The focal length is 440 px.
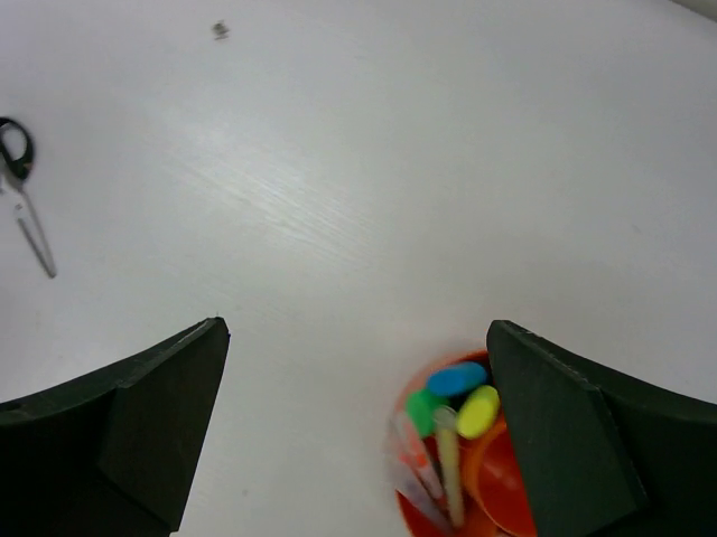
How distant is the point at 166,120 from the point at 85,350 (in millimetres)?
217

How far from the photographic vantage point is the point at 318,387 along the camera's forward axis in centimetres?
36.6

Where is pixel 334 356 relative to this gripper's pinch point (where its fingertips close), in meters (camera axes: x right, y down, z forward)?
(-0.017, 0.054, 0.222)

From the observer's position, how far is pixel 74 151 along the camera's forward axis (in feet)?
1.31

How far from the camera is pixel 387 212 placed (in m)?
0.40

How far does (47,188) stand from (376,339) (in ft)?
1.06

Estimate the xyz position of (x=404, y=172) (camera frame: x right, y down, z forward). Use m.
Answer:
(0.046, -0.086, 0.403)

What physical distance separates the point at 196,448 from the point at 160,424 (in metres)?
0.03

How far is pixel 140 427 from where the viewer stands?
9.3cm

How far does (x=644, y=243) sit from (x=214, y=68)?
43.1 centimetres

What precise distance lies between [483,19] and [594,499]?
0.46 meters

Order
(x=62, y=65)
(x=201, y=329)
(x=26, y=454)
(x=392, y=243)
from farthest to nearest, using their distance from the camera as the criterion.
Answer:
1. (x=62, y=65)
2. (x=392, y=243)
3. (x=201, y=329)
4. (x=26, y=454)

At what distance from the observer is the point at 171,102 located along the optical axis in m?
0.41

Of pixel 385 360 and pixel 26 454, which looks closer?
pixel 26 454

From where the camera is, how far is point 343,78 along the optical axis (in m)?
0.42

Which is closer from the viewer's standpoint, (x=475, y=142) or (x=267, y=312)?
(x=267, y=312)

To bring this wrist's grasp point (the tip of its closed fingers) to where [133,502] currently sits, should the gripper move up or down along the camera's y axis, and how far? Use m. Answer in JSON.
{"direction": "down", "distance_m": 0.028}

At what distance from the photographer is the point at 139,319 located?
37.4 centimetres

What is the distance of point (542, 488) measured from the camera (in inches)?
4.11

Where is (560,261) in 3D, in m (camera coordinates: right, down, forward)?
(0.183, -0.005, 0.390)

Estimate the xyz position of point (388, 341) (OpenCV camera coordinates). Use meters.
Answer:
(0.028, 0.064, 0.374)

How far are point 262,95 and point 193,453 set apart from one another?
36.5cm

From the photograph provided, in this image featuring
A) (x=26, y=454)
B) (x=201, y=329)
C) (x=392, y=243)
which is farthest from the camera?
(x=392, y=243)

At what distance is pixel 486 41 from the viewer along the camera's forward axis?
430 millimetres

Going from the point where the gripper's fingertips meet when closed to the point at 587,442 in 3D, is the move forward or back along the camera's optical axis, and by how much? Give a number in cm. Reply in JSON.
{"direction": "back", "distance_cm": 6.5}

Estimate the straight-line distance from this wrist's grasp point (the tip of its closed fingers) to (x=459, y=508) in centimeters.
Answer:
19.9

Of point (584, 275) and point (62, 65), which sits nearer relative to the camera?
point (584, 275)
